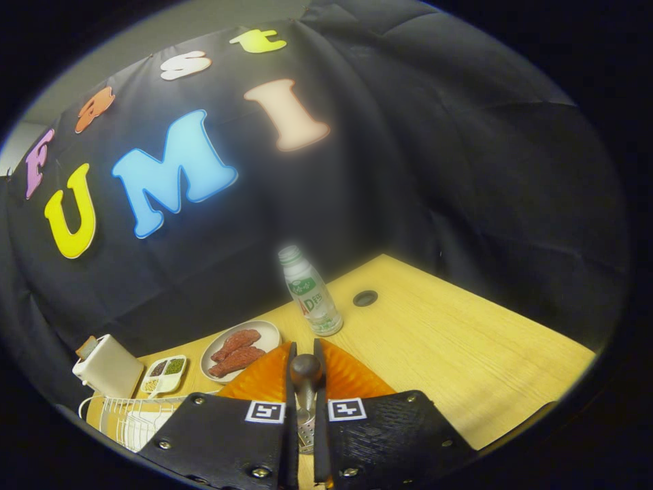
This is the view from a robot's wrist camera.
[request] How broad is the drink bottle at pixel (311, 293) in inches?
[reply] 2.3 in
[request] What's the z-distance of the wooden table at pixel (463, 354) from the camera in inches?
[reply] 8.3 in
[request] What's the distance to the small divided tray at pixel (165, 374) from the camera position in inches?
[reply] 15.7 in
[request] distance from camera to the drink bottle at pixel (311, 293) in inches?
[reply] 13.9 in
